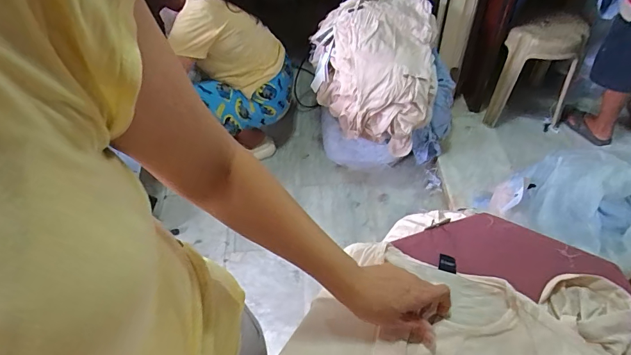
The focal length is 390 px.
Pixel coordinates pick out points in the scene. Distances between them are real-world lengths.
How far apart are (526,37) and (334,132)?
0.844 metres

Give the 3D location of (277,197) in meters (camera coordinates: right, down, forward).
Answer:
(-0.041, 0.022, 0.431)

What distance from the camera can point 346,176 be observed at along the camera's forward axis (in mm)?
1662

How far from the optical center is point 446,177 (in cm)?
160.9

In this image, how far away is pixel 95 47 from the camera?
0.204 metres

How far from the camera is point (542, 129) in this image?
1.702m

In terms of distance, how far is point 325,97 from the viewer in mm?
1461

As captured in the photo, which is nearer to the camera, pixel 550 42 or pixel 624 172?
pixel 624 172

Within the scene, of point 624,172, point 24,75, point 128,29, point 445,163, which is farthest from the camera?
point 445,163

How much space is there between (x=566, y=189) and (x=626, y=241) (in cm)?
19.3

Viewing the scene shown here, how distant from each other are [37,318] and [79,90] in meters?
0.115

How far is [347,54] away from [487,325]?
1043 millimetres

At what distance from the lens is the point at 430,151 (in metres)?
1.565

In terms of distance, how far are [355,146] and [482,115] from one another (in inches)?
25.10

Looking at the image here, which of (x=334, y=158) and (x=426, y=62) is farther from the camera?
(x=334, y=158)

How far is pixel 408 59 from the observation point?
132.6cm

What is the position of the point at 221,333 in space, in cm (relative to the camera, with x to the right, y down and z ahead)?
(-10.4, 17.5, 45.3)

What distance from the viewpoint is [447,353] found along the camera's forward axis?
481 mm

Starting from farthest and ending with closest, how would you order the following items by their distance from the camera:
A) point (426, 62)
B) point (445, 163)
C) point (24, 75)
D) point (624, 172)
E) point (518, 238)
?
point (445, 163)
point (426, 62)
point (624, 172)
point (518, 238)
point (24, 75)

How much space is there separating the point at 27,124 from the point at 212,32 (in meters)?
1.294

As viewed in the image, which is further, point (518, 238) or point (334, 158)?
point (334, 158)

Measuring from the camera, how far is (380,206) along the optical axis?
156.2 centimetres

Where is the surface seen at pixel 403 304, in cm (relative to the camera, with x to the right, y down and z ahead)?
(10.5, 14.9, 46.3)
